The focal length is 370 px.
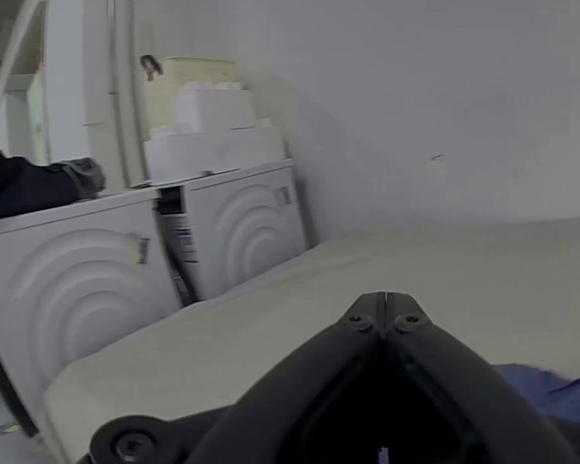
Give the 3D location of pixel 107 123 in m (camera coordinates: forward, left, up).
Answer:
(1.744, 0.985, 0.494)

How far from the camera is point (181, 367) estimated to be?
67.9 centimetres

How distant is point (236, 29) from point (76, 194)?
1.190m

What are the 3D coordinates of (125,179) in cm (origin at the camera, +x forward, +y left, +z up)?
(183.7, 88.2, 22.7)

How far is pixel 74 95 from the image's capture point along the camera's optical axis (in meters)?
1.600

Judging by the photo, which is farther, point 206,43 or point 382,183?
point 206,43

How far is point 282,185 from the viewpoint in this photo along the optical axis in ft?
4.857

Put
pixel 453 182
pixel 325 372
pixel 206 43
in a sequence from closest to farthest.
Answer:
pixel 325 372, pixel 453 182, pixel 206 43

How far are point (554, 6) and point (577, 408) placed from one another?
119.1 cm

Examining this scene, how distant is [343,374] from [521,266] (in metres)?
0.828

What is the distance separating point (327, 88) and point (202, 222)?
0.773m

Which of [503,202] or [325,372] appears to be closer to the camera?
[325,372]

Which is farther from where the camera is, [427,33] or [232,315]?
[427,33]

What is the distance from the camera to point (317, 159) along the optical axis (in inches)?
62.27

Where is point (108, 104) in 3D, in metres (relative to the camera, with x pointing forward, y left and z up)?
(1.742, 0.992, 0.598)

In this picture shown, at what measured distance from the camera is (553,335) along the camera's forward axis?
46.3cm

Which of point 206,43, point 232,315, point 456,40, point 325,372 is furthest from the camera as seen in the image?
point 206,43

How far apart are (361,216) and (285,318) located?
2.637 ft

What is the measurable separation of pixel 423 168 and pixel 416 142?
0.335ft

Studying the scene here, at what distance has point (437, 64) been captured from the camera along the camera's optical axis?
112.5 centimetres

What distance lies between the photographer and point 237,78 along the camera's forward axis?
1.770 metres

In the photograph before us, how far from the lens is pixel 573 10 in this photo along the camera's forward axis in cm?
75.7

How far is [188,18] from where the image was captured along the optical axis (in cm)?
193.0
